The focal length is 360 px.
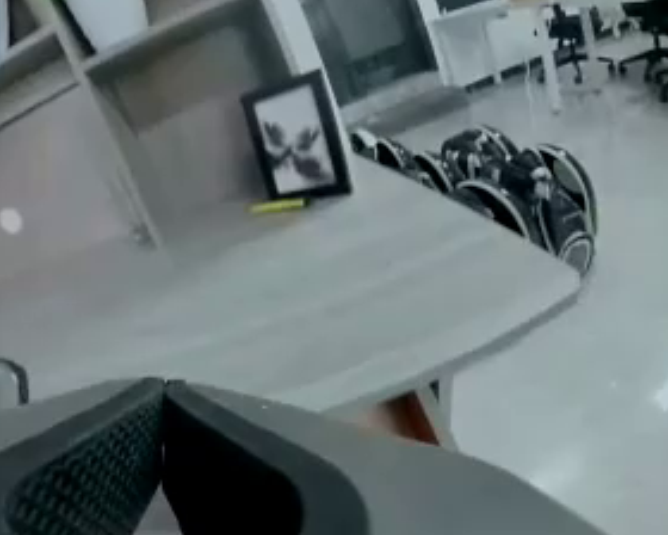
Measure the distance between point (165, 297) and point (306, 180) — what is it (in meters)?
0.228

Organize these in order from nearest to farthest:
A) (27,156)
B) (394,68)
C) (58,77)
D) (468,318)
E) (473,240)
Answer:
(468,318)
(473,240)
(58,77)
(27,156)
(394,68)

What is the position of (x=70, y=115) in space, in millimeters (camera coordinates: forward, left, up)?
(430, 402, 239)

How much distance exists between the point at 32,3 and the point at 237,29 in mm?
342

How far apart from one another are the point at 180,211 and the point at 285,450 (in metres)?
0.563

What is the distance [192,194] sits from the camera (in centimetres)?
55.9

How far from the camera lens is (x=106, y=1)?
0.942ft

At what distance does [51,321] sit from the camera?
0.347 meters

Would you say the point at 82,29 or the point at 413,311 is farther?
the point at 82,29

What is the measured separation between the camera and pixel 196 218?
0.527 metres

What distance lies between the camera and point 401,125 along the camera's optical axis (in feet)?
9.841

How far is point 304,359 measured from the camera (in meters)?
0.246

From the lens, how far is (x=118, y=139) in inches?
14.98

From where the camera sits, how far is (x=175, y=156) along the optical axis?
521 millimetres

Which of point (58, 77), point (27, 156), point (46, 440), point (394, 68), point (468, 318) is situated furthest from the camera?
point (394, 68)

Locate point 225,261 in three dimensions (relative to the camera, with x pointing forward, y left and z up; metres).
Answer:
(0.385, 0.115, 0.005)

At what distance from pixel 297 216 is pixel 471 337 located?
263 mm

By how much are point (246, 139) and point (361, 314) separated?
0.393 m

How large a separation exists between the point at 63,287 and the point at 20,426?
0.485 meters

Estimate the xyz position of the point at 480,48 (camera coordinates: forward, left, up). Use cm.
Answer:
(320.4, -151.4, 189.6)

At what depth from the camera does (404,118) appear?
302.2 centimetres

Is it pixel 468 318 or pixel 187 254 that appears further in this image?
pixel 187 254

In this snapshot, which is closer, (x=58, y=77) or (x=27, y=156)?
(x=58, y=77)
